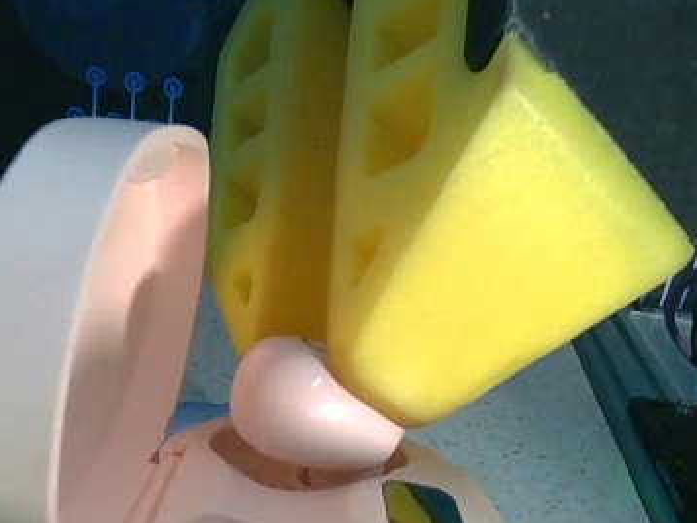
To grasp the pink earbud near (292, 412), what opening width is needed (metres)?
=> 0.011 m
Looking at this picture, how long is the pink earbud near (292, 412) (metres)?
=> 0.018 m
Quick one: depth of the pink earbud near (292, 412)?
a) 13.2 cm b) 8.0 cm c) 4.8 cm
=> b
